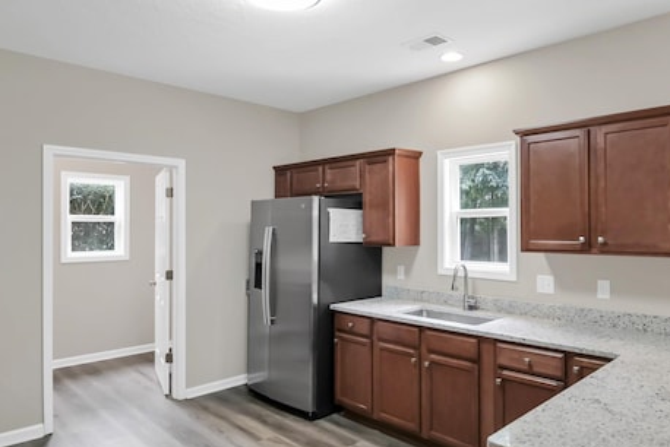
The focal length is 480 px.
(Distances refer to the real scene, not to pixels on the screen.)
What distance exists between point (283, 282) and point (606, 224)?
2.55 metres

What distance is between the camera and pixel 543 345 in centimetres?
253

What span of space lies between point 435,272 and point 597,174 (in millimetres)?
1610

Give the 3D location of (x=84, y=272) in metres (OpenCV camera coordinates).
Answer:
(-2.76, 0.55, 5.69)

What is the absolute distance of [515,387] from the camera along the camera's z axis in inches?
106

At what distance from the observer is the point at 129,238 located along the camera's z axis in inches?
236

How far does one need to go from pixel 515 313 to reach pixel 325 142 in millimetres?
2647

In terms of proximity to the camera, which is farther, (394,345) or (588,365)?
(394,345)

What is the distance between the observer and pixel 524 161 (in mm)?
2972

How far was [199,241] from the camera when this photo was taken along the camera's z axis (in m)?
4.60

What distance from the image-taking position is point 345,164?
4220 mm

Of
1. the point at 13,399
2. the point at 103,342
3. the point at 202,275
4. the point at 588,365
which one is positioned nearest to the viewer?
the point at 588,365

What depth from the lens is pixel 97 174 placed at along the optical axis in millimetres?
5766

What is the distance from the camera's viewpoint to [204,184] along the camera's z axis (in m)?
4.64

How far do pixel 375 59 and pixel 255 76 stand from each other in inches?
43.3

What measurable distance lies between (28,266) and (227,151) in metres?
1.88

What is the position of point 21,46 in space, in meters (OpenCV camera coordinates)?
(-2.13, -1.22, 3.59)

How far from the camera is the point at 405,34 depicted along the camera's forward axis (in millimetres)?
3118

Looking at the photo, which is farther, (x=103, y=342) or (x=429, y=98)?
(x=103, y=342)

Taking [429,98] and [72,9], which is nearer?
[72,9]

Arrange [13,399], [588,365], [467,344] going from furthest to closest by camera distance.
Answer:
1. [13,399]
2. [467,344]
3. [588,365]

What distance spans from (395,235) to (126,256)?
3635 mm

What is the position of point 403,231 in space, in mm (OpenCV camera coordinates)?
(566, 68, 3918)
